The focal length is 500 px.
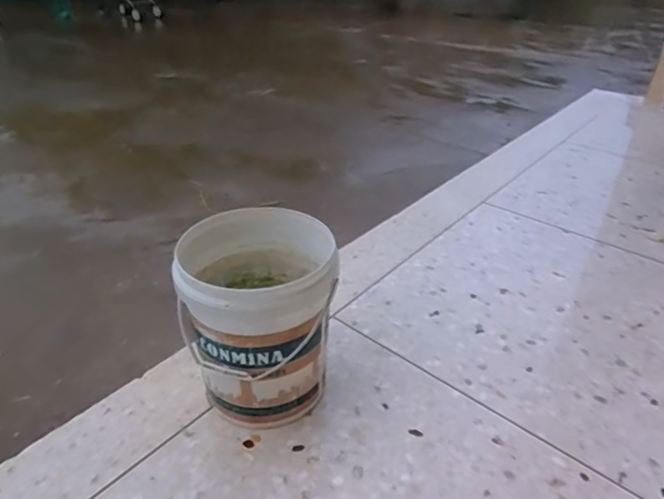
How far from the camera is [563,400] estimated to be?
1109mm

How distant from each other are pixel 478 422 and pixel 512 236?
85.0 cm

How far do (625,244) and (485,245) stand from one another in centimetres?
48.8

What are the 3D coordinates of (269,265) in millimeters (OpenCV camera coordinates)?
(-141, 35, 1127)

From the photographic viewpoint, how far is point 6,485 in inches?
36.26

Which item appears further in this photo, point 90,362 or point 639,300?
point 639,300

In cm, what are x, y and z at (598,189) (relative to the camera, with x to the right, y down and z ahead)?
(114.0, -25.8, 213.1)

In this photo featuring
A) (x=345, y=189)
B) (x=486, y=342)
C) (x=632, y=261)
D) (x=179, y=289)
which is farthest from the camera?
(x=345, y=189)

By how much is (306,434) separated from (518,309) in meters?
0.699

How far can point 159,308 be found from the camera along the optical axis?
4.815 feet

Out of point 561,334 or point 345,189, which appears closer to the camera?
point 561,334

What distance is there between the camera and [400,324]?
1.318 m

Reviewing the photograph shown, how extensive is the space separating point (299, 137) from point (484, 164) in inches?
34.47

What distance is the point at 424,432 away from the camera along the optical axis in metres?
1.019

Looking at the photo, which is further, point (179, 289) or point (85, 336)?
point (85, 336)

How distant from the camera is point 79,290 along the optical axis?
1499mm

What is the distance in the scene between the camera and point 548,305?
1391 mm

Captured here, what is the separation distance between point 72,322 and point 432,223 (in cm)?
119.1

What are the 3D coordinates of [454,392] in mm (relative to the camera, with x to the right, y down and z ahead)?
(274, 320, 1118)

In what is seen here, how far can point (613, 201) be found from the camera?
6.630ft

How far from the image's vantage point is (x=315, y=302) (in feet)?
2.930

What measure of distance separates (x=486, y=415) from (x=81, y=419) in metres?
0.859

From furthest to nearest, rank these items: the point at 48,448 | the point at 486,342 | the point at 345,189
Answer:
1. the point at 345,189
2. the point at 486,342
3. the point at 48,448
